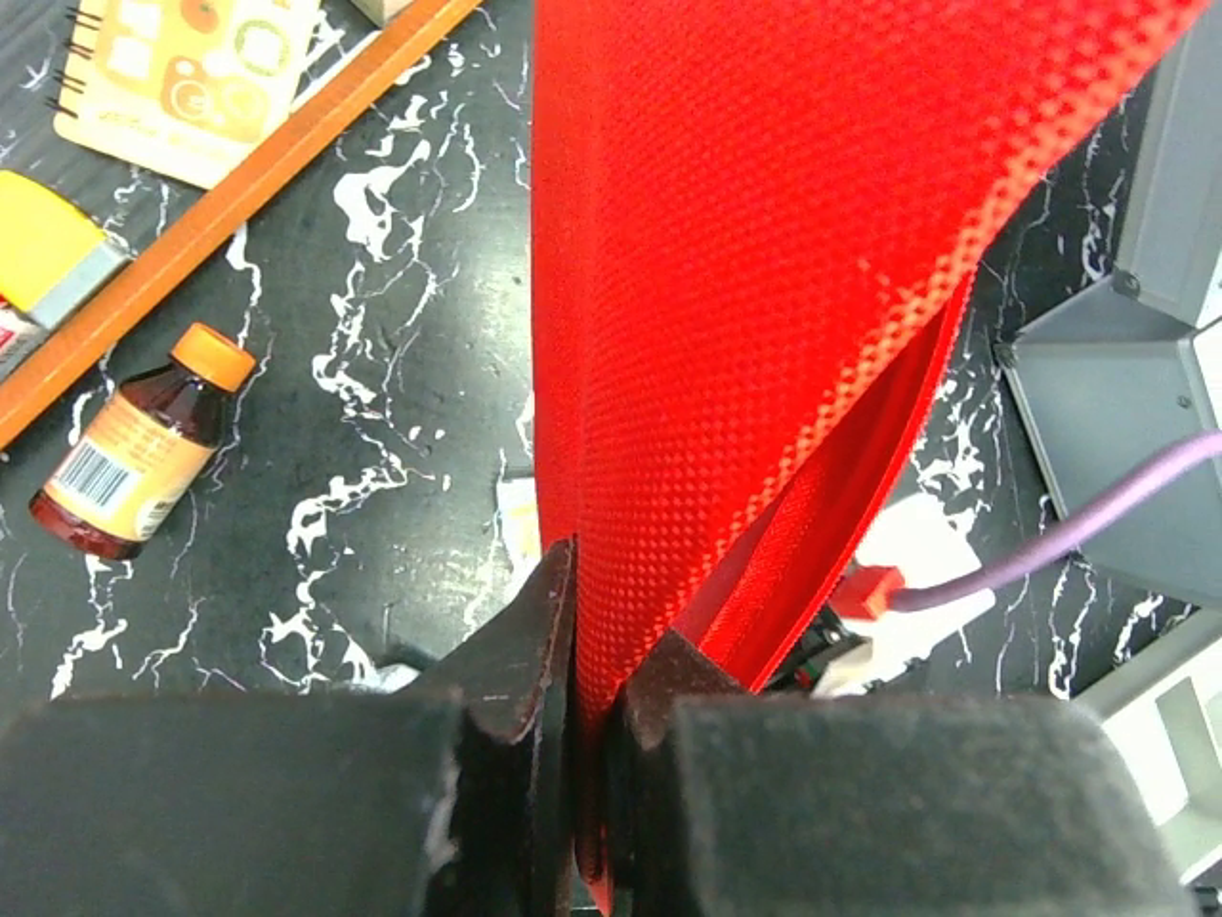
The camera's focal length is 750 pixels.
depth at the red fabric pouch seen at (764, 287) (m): 0.062
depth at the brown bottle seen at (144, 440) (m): 0.292
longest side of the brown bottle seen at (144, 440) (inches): 3.9
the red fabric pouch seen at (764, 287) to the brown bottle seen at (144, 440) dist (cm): 29.9
